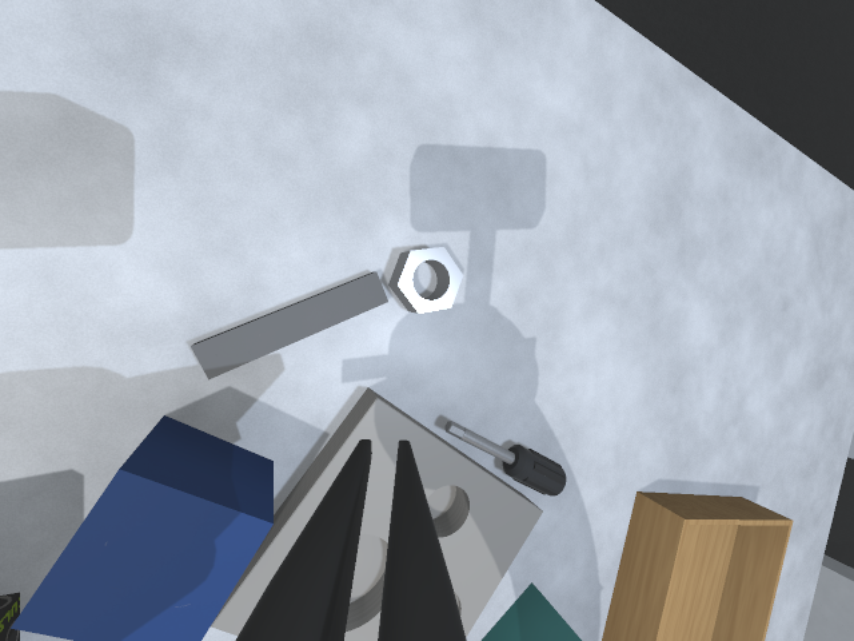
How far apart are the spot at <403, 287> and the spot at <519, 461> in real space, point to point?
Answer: Approx. 12.6 centimetres.
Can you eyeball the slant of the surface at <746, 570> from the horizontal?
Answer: Approx. 90 deg.
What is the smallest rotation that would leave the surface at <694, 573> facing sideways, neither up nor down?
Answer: Approx. 90 deg.
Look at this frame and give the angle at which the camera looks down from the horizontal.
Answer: Approx. 68 deg.
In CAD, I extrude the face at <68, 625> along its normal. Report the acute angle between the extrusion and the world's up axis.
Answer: Approx. 0 deg.
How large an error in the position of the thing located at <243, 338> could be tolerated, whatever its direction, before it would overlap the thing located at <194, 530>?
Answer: Approx. 2.5 centimetres.
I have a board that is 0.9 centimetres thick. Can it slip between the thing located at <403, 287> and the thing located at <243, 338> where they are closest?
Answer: No.
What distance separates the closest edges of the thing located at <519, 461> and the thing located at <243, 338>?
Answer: Approx. 7.6 centimetres.
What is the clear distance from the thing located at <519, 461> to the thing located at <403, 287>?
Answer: Approx. 6.4 centimetres.
